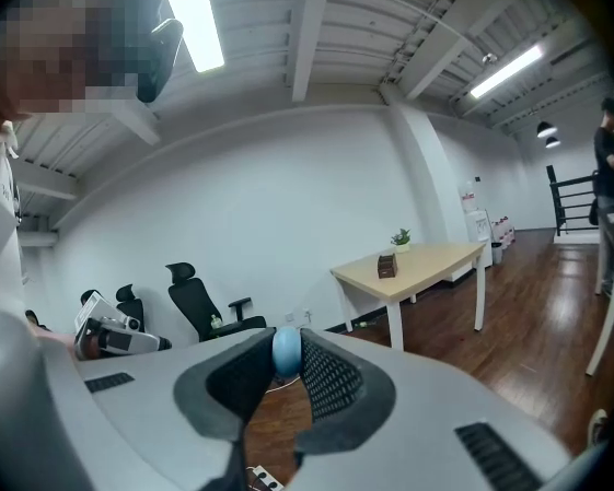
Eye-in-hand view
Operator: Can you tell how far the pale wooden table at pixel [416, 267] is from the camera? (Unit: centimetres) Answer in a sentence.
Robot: In this image, the depth of the pale wooden table at pixel [416, 267] is roughly 92 cm.
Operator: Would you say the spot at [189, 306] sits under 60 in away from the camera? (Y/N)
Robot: Y
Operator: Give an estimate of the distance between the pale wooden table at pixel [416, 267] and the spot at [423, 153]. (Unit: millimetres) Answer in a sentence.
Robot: The pale wooden table at pixel [416, 267] and the spot at [423, 153] are 1335 mm apart.
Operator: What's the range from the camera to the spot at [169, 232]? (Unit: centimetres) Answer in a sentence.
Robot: The distance between the lens and the spot at [169, 232] is 132 cm.
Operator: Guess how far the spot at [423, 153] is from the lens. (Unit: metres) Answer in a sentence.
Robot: The range from the camera to the spot at [423, 153] is 1.44 m.
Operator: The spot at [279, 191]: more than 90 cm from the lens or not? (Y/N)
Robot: Y
